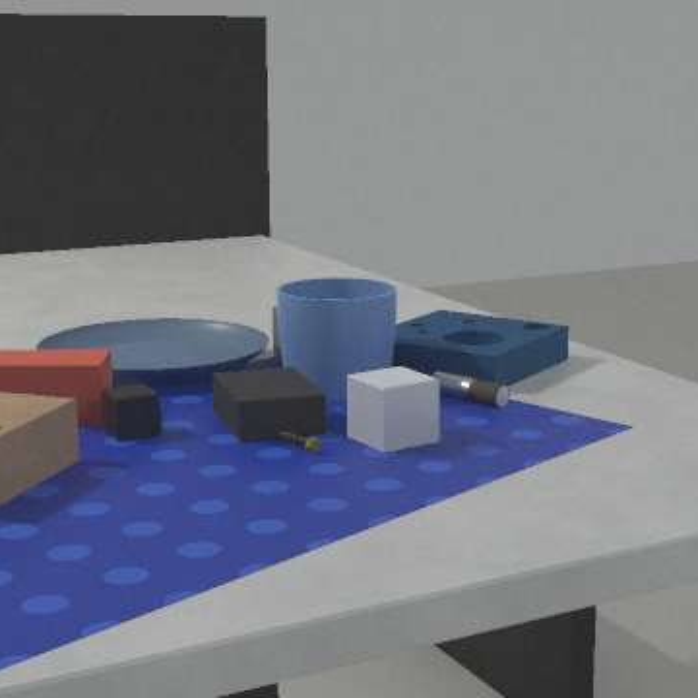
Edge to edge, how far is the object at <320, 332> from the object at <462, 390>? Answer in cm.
~3.5 centimeters
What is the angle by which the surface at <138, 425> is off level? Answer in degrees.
~90°
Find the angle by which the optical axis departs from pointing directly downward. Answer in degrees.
~77°
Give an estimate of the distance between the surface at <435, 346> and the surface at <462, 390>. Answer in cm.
~7.2 centimeters
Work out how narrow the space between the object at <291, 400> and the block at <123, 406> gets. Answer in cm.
~4.8 centimeters
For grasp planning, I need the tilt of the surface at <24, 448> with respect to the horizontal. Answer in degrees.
~90°
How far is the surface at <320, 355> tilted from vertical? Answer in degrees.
~6°
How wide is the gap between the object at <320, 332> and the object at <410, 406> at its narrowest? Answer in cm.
~7.9 centimeters
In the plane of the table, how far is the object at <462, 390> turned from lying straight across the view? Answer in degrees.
~43°
